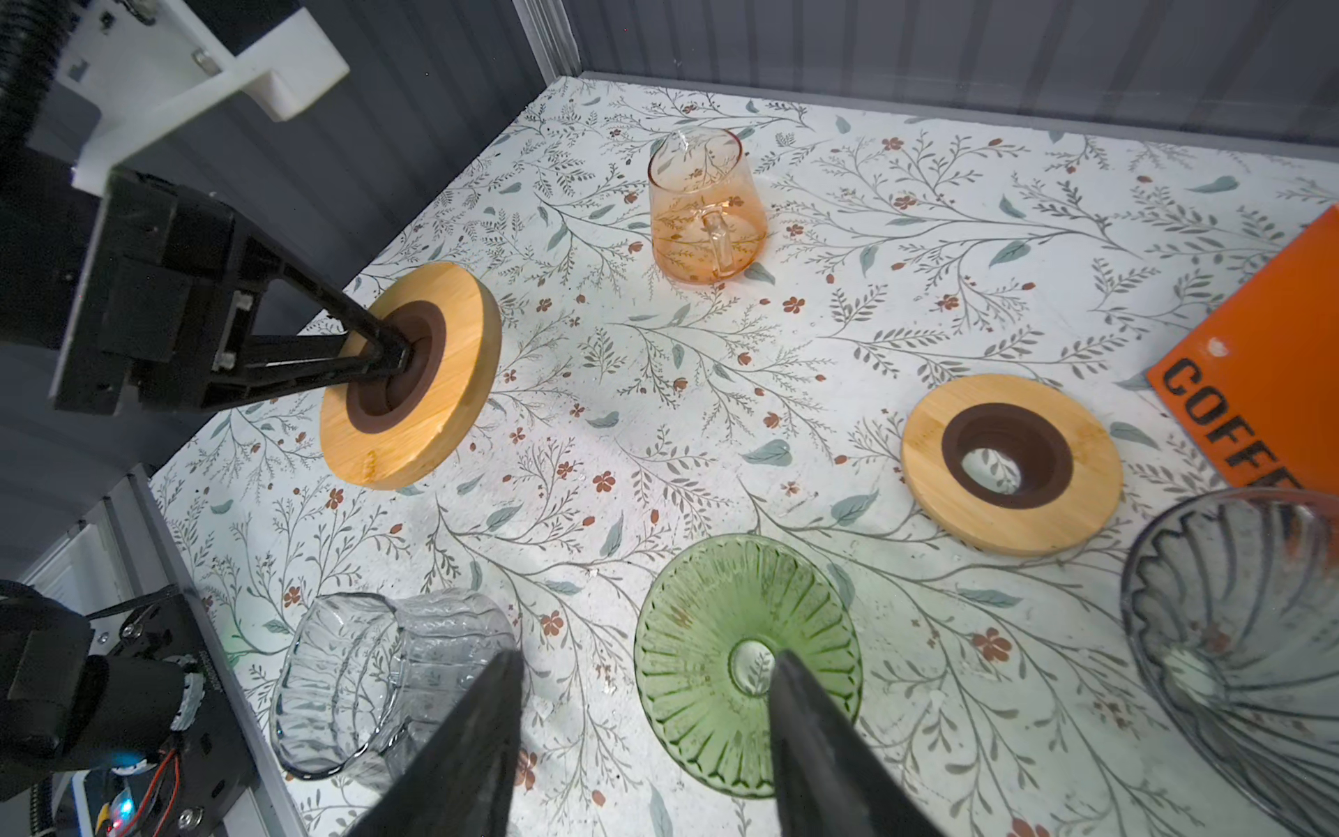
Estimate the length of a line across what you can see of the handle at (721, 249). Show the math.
Real span ≈ 4.8 cm
Edges: (710, 211), (729, 274)
Span in the image = sqrt((729 - 710)^2 + (274 - 211)^2) = 66 px
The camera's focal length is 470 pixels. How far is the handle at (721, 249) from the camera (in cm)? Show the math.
Distance from the camera = focal length * real span / span in the image = 470 * 4.8 / 66 = 34.2 cm
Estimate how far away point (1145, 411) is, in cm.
27.3
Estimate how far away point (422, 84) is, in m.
0.60
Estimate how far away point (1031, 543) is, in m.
0.23
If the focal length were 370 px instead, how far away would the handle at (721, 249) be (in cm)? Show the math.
Distance from the camera = focal length * real span / span in the image = 370 * 4.8 / 66 = 26.9 cm
